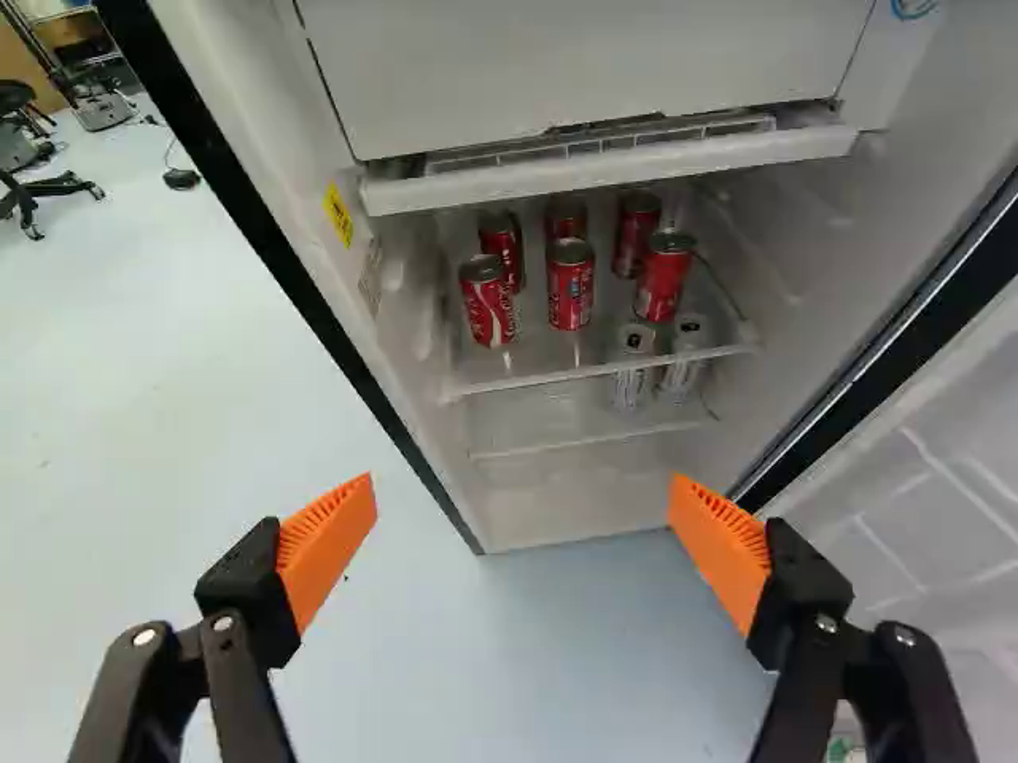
The horizontal direction the red-marked can at (500,234) must move in the image to reach the fridge at (824,139) is right.
If the fridge at (824,139) were picked up and set down at the red can at (670,247), it would have traveled across the image to the left.
the depth move for the red can at (670,247) to reach the fridge at (824,139), relative to the camera, is closer
